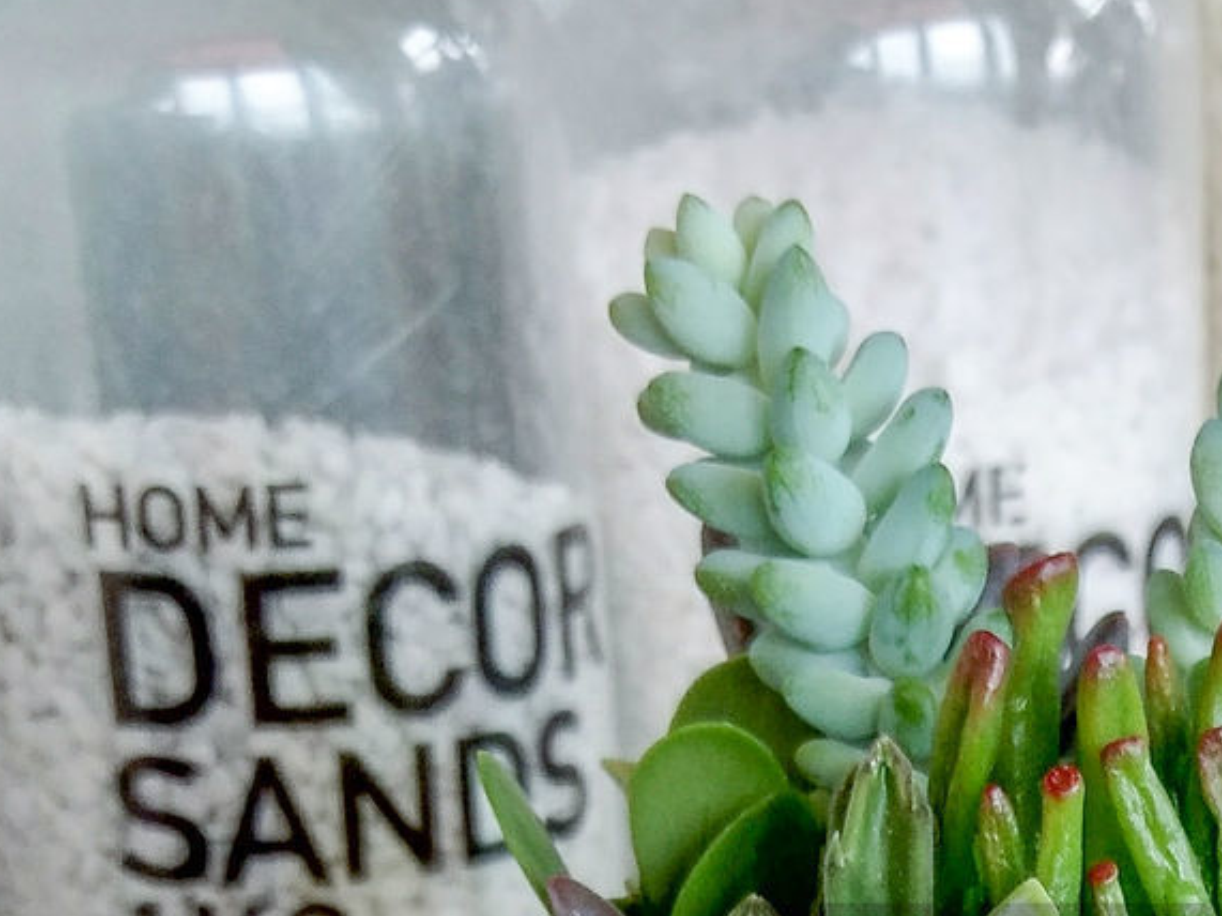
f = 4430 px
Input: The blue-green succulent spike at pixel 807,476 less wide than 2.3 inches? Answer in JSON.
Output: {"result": true}
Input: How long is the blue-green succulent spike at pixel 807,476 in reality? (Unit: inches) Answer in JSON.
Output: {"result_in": 2.2}
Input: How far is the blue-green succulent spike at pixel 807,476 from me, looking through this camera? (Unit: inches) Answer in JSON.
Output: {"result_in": 15.8}
